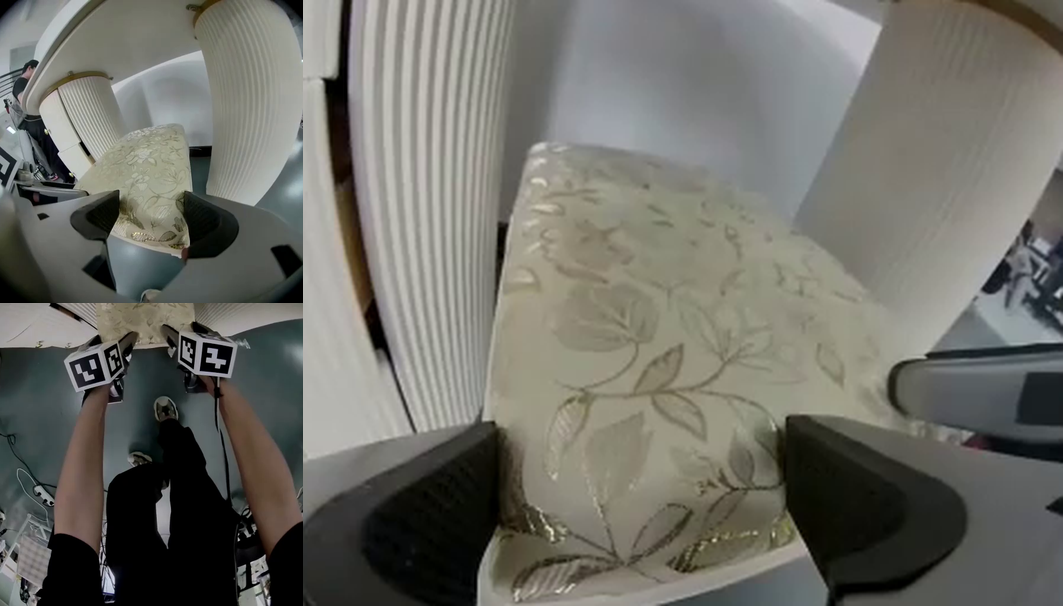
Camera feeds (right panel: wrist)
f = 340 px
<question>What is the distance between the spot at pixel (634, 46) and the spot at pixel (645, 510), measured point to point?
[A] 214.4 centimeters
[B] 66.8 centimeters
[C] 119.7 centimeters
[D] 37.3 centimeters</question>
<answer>B</answer>
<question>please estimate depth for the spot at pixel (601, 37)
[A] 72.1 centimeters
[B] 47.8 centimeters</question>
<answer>B</answer>
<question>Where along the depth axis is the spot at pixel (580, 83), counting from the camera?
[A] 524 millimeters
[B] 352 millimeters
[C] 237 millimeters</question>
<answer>A</answer>
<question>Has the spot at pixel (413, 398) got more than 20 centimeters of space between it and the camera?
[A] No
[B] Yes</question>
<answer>B</answer>
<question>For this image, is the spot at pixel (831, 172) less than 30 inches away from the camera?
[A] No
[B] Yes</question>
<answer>B</answer>
